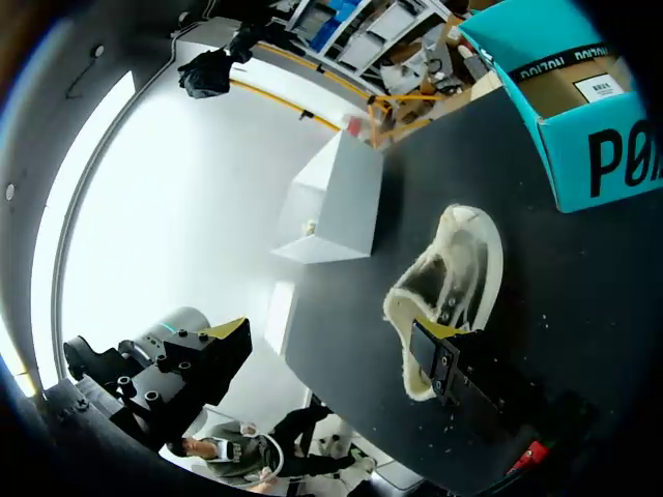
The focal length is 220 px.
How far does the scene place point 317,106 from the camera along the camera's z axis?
6.464 feet

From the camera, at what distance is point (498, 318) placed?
201 mm

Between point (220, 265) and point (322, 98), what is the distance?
184.9cm

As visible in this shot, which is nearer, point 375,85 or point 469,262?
point 469,262

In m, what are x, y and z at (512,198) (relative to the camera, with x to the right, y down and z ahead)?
(0.249, -0.067, 0.224)

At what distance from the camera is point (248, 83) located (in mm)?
1695

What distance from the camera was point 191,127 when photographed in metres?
1.38

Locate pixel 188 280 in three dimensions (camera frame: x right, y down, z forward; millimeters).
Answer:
(-1061, 248, 1336)

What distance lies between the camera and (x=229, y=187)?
153.8 centimetres

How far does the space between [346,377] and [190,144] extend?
1.91 meters

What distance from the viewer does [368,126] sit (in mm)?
2146

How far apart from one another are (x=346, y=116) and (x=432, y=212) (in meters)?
2.16

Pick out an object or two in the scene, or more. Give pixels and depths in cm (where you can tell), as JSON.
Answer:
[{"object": "shoe", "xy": [445, 281], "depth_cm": 20.2}, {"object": "white box", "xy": [332, 207], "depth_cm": 44.8}, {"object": "shoebox", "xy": [580, 115]}]

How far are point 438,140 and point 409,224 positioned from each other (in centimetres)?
19.7

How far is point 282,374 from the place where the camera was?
5.133 ft

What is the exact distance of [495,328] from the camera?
0.20m

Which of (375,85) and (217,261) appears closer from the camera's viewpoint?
(217,261)

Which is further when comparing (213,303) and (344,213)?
(213,303)
